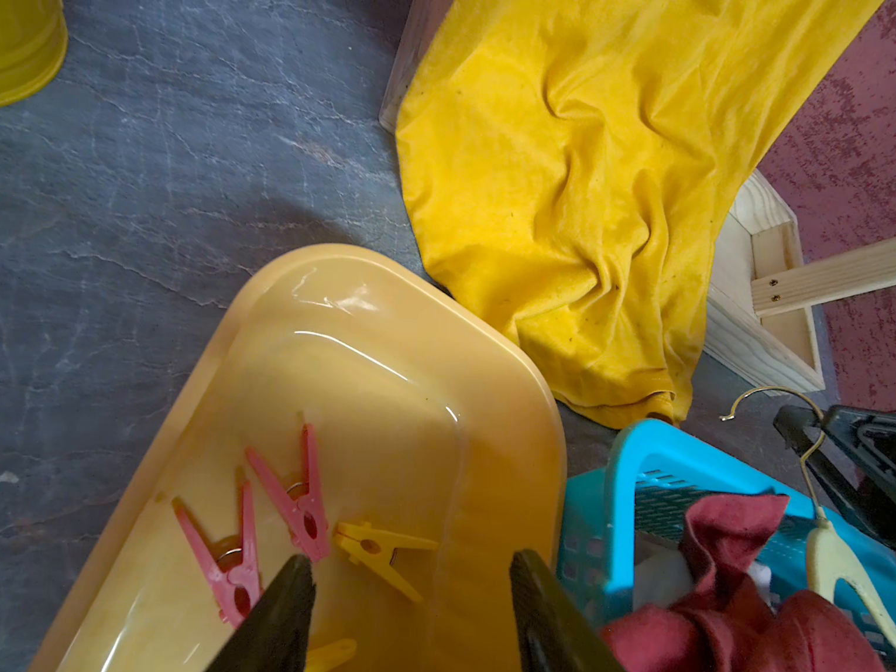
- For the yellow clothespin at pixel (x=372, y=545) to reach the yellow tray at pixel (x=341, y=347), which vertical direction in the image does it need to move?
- up
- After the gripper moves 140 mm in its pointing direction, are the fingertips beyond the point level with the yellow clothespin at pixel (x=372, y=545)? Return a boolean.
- true
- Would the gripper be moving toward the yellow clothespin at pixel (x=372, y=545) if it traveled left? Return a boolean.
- true
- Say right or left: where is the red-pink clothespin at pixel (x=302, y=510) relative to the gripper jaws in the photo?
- left
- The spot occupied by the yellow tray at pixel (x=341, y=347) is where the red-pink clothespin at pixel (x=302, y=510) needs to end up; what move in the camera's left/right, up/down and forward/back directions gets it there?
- right: 12 mm; up: 69 mm; forward: 30 mm
